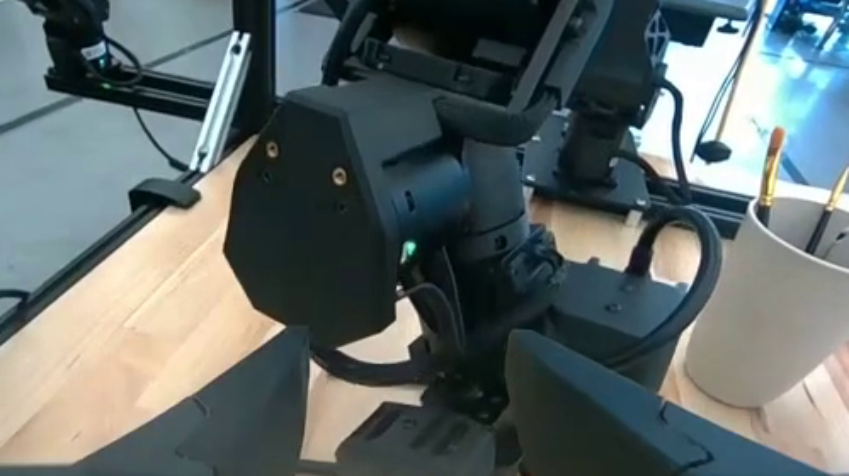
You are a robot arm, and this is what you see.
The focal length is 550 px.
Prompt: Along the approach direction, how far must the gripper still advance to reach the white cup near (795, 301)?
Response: 0.184 meters

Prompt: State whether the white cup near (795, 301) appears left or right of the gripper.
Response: right

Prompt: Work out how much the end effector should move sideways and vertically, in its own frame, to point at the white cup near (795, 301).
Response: 0.228 meters to the right, 0.062 meters down

